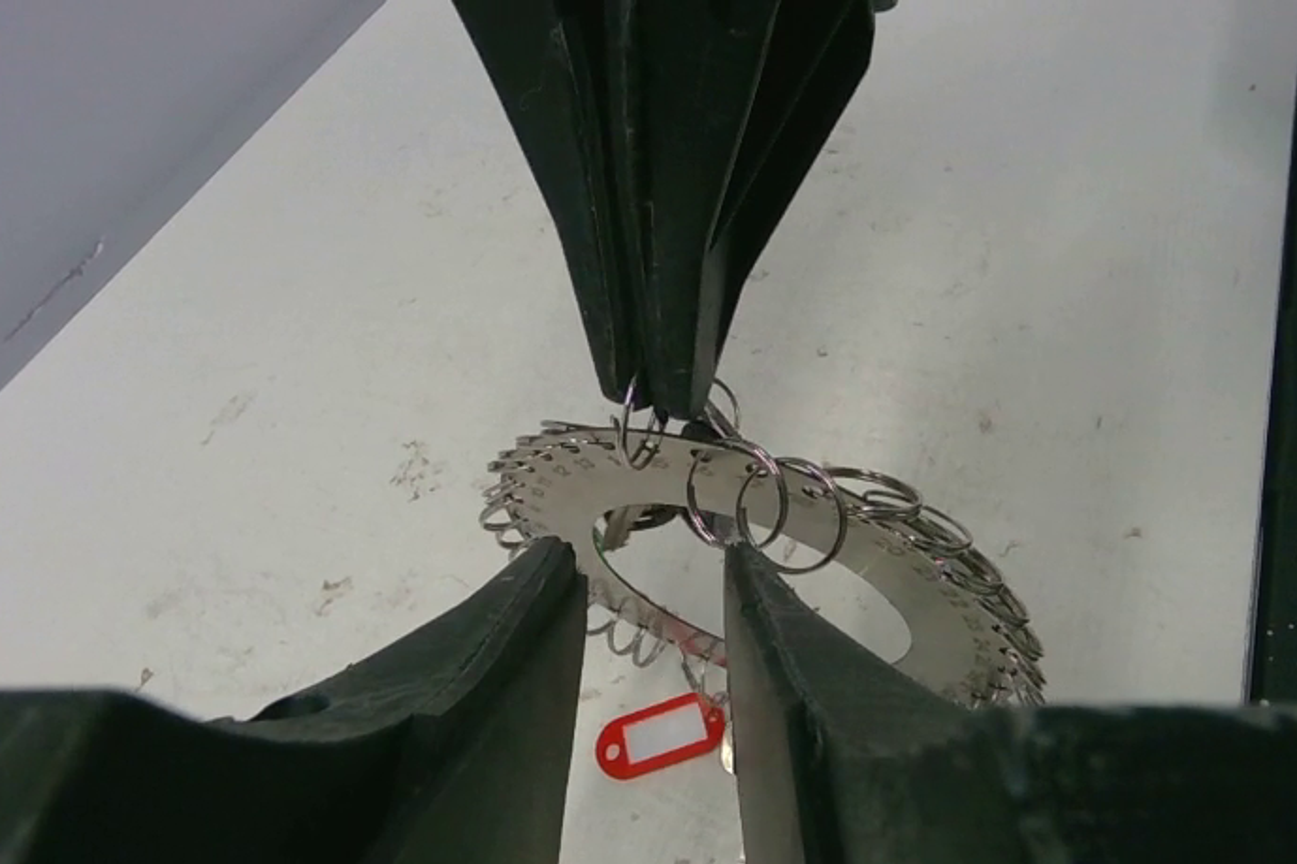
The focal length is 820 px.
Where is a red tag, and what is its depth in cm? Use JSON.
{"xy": [671, 733], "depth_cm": 29.6}
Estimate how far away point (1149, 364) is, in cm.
33.3
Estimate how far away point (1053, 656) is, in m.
0.278
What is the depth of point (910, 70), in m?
0.484
